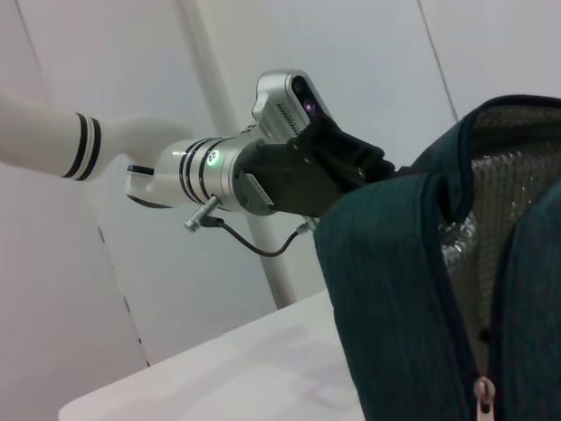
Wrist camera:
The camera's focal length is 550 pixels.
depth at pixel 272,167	35.9 centimetres
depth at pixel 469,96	66.6 centimetres
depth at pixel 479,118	25.4 centimetres
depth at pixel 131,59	139.1 centimetres
